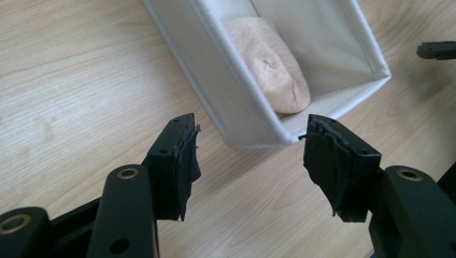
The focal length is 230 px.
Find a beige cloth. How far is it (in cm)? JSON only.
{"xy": [264, 49], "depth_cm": 19.5}
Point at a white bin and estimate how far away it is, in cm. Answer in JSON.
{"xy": [324, 29], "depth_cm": 19.2}
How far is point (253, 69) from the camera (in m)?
0.190
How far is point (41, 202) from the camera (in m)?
0.175
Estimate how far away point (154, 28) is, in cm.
21.5
